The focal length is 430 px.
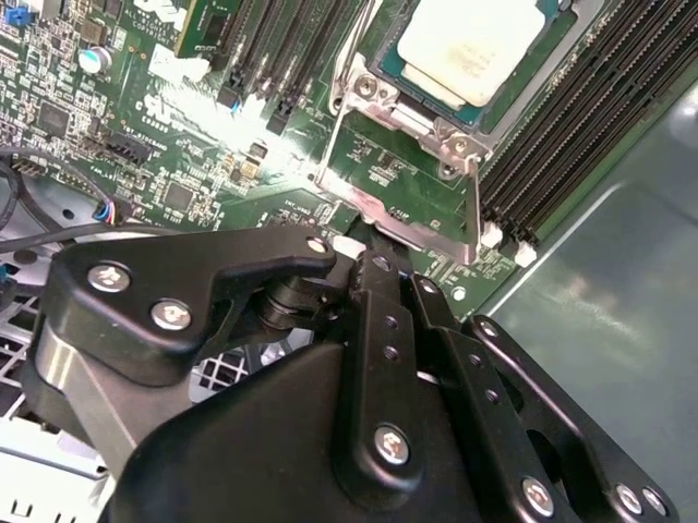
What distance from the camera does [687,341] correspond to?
13.4 centimetres

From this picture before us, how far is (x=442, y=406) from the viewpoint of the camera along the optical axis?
3.40 inches

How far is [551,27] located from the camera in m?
0.160

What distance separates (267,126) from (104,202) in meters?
0.085

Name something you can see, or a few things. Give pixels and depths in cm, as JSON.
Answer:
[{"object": "cpu cover", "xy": [373, 92], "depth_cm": 16.9}, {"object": "thin metal lever", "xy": [347, 100], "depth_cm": 17.2}]

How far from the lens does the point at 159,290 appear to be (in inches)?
2.87

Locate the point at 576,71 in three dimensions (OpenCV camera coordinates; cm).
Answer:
(9.1, -7.4, 16.9)

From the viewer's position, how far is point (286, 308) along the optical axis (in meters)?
0.110

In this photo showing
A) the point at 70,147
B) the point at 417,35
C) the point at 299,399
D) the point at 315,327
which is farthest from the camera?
the point at 70,147

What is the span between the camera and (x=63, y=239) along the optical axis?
194 millimetres

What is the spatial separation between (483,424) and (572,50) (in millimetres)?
155

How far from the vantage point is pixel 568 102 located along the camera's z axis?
0.575ft

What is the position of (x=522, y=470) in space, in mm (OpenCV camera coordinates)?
(29, 34, 70)

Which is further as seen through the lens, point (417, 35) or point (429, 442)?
point (417, 35)

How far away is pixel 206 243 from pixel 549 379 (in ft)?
0.293

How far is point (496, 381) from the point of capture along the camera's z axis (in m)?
0.091

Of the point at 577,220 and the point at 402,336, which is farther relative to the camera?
the point at 577,220

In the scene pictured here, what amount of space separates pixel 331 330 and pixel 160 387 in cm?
4.4
